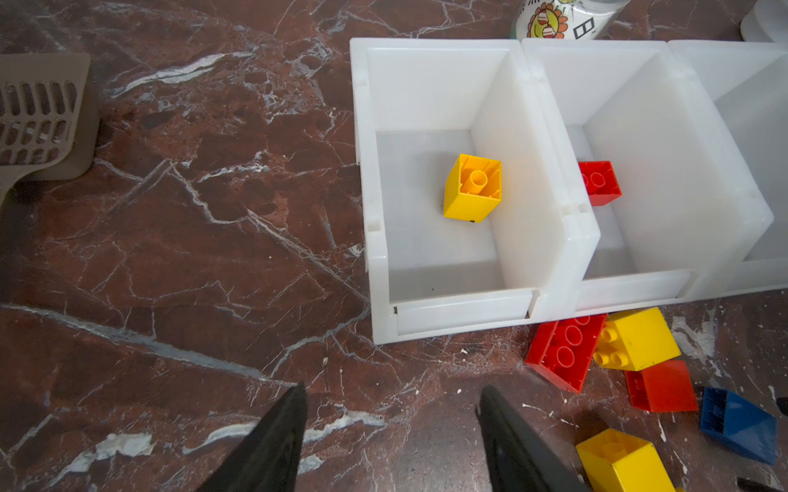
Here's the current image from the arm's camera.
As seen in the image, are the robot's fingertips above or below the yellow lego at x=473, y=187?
below
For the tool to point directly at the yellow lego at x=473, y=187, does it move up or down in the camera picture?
up
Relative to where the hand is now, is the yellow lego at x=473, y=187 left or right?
right
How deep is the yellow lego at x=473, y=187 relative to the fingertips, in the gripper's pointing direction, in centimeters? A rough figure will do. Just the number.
13
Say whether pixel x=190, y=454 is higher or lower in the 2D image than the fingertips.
lower
